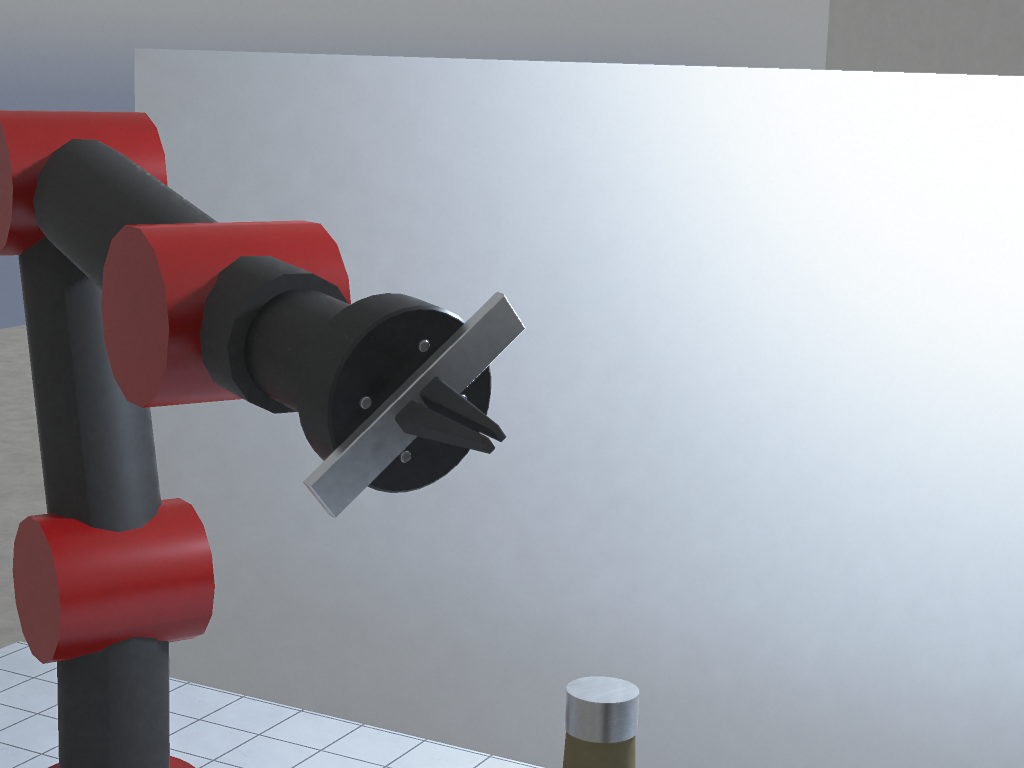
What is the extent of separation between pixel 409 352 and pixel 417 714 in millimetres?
790

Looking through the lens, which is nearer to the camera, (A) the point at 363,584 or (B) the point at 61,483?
(B) the point at 61,483

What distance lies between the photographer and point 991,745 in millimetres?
1197

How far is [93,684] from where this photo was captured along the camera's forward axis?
99.8cm

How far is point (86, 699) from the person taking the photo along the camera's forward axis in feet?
3.281

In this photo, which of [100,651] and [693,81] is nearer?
[100,651]

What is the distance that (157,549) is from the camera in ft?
3.265

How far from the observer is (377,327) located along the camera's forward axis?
0.676 meters

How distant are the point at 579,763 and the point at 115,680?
1.342ft

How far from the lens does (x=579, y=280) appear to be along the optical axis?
1291 mm

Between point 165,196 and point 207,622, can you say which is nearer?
point 165,196

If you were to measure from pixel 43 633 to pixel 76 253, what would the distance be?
0.754 ft

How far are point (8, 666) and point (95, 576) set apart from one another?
414 millimetres

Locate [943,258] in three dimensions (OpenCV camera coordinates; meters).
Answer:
(0.297, -0.086, 1.160)

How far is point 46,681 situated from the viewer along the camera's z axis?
130.7cm

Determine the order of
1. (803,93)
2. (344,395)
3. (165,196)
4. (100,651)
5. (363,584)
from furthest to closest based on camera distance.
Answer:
(363,584) → (803,93) → (100,651) → (165,196) → (344,395)

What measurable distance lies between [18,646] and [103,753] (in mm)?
408

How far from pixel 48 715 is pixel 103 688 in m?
0.269

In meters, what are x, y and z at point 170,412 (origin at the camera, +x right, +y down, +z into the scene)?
(-0.303, 0.025, 1.496)

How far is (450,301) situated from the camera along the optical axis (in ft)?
4.417

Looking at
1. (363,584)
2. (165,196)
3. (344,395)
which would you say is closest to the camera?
(344,395)

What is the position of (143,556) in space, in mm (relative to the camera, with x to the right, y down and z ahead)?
(-216, 101, 989)

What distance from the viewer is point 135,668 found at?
100.1cm
